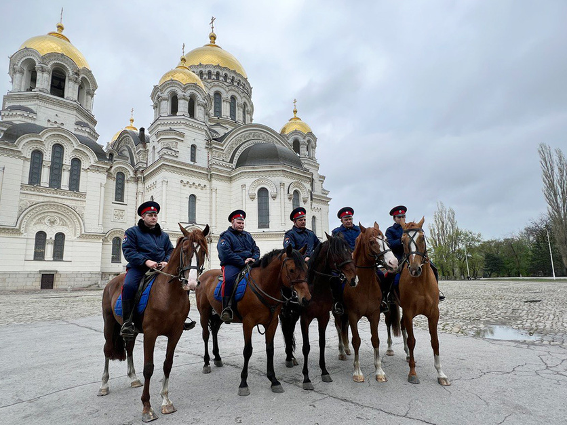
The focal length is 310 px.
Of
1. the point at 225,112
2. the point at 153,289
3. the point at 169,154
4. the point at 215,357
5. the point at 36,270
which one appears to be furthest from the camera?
the point at 225,112

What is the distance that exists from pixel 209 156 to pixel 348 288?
92.6 feet

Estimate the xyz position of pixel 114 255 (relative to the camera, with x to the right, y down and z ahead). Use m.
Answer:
(-14.39, 3.64, 26.79)

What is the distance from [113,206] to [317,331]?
25632mm

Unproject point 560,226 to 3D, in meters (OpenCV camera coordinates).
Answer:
(30.72, 1.50, 34.99)

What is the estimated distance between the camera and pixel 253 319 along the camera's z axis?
4.21 m

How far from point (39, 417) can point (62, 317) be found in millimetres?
8971

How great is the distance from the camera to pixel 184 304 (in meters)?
3.73

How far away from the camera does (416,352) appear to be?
5.59 meters

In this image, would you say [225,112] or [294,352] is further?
[225,112]

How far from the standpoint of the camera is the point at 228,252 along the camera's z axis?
4.88m

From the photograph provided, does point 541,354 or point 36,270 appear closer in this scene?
point 541,354

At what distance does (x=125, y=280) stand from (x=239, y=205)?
24.9 metres

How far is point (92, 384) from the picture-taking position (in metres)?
4.21

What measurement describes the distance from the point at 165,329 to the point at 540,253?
55552 millimetres

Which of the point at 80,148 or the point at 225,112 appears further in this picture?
the point at 225,112

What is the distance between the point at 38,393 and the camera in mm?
3889

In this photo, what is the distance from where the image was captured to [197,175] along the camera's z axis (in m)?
28.7

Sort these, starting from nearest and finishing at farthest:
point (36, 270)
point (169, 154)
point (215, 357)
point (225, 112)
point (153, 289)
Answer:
1. point (153, 289)
2. point (215, 357)
3. point (36, 270)
4. point (169, 154)
5. point (225, 112)

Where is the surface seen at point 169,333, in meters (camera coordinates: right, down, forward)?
(-1.33, 1.41, 3.68)

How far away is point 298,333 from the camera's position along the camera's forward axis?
7.48 meters

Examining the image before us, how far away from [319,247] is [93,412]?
3.39 meters

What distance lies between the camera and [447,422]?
3026 millimetres
